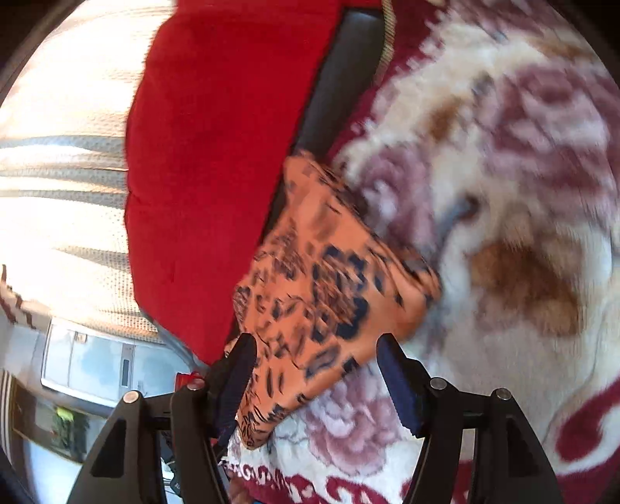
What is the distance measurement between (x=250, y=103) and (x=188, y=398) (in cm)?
35.6

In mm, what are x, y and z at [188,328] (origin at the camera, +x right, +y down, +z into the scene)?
(-428, 197, 721)

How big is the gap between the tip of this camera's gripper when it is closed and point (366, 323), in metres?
0.04

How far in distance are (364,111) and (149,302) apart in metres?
0.93

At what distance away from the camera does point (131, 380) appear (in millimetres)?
1066

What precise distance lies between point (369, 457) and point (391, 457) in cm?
2.3

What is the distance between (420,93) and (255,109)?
23.7 cm

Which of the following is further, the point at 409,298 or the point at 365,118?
the point at 365,118

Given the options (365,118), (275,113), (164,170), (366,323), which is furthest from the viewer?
(164,170)

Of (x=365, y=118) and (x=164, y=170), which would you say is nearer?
(x=365, y=118)

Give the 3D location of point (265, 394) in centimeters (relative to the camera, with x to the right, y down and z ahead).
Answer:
(-5.3, 13.7, 23.6)

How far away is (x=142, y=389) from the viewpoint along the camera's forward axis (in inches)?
42.56

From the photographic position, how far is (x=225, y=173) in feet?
1.16

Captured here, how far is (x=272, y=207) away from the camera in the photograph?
1.180 ft

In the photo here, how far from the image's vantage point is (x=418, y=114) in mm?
133

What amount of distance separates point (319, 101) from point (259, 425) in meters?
0.42

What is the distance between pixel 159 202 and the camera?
45.4 centimetres

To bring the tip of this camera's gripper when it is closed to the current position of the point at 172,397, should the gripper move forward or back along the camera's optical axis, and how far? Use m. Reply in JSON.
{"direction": "back", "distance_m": 0.067}

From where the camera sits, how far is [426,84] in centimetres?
12.6

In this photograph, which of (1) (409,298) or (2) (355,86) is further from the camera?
(2) (355,86)

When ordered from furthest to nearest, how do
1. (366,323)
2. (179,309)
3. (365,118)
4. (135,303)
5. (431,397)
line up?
1. (135,303)
2. (179,309)
3. (365,118)
4. (366,323)
5. (431,397)

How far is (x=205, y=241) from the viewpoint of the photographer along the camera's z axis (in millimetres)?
461

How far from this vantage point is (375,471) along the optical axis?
11.9 centimetres

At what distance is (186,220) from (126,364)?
135.6cm

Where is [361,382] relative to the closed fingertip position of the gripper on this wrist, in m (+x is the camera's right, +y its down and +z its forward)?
(0.036, 0.046, 0.032)

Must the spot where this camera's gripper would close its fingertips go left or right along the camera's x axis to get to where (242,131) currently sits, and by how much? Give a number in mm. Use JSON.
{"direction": "left", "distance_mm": 106}

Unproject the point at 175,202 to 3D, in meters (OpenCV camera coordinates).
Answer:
(-0.297, -0.149, 0.436)
